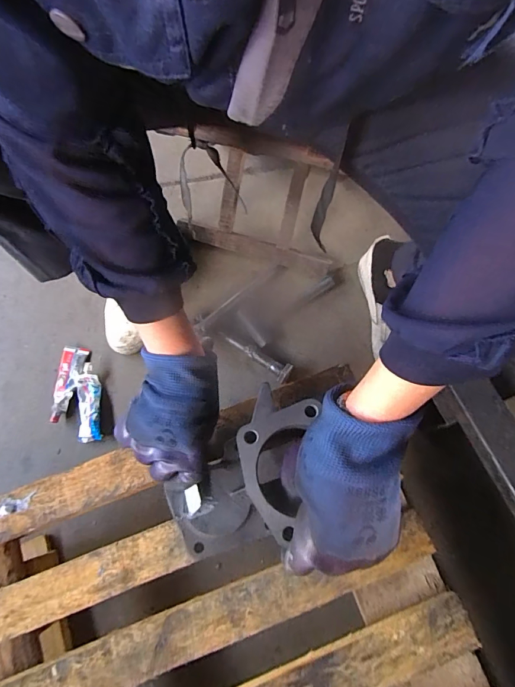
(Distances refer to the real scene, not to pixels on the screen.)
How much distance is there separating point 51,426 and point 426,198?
23.60 inches

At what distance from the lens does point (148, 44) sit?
0.538 ft

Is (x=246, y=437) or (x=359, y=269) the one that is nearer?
(x=246, y=437)

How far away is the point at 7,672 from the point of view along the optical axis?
1.310 ft

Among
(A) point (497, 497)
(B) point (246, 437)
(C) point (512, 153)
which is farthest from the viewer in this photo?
(A) point (497, 497)

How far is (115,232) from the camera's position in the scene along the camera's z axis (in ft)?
1.010

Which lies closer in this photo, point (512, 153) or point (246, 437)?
point (512, 153)

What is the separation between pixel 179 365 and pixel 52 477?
21.5 centimetres

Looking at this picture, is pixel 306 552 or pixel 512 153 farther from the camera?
pixel 306 552

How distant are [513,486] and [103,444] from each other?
552 mm

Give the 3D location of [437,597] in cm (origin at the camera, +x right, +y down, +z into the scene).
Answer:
(19.0, 26.9, 40.4)

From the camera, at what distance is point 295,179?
1.975 ft

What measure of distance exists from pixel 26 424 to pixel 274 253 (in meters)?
0.493

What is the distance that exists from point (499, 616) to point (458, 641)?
215 millimetres

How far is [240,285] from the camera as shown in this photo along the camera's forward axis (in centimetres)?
66.1

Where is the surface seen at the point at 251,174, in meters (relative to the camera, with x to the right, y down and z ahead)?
(-0.012, -0.320, 0.724)

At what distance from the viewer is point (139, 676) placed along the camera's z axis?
1.251 ft

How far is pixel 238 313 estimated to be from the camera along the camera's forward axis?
645 mm

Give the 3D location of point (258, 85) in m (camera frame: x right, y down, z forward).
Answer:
(0.001, -0.129, 0.192)

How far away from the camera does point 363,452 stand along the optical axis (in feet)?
0.899

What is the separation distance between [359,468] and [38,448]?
1.726 feet

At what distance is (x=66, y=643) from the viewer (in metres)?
0.497

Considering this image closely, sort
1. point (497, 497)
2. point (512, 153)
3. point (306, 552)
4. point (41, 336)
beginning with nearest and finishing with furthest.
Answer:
point (512, 153), point (306, 552), point (497, 497), point (41, 336)
